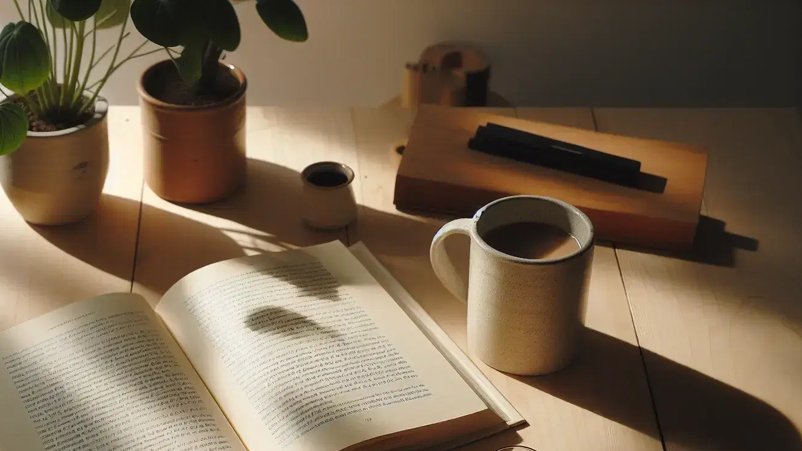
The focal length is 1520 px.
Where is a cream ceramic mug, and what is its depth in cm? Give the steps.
Pixel: (520, 286)
Endpoints: (503, 199), (536, 374)
Span in pixels = sqrt((536 - 503)^2 + (374 - 199)^2) = 178 px
Actual span: about 10.2 cm
Distance = focal length * actual span / span in pixels = 1520 * 10.2 / 178 = 87.1 cm
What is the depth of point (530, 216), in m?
0.884
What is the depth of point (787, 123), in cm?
114.1
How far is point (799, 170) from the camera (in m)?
1.086
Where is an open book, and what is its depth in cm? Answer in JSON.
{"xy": [198, 404], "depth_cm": 85.2}
